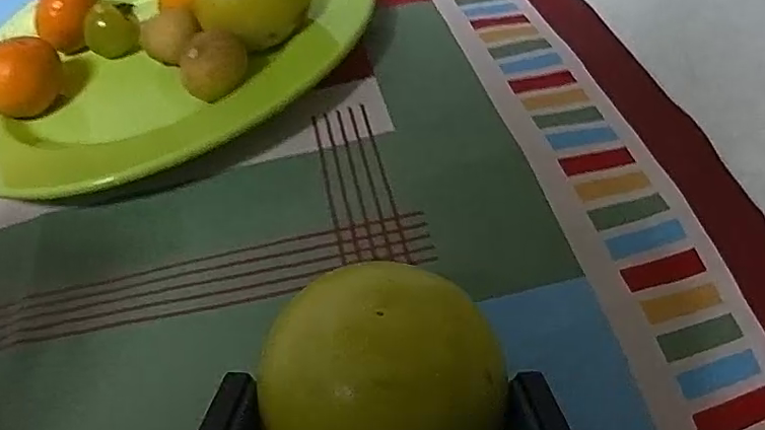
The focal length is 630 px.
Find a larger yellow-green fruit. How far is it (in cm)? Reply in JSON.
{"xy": [381, 378], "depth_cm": 9.6}
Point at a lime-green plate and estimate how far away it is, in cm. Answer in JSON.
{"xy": [122, 122], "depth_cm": 24.3}
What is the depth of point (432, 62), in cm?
25.4
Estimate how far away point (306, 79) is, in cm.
21.8
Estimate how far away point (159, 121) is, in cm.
23.8
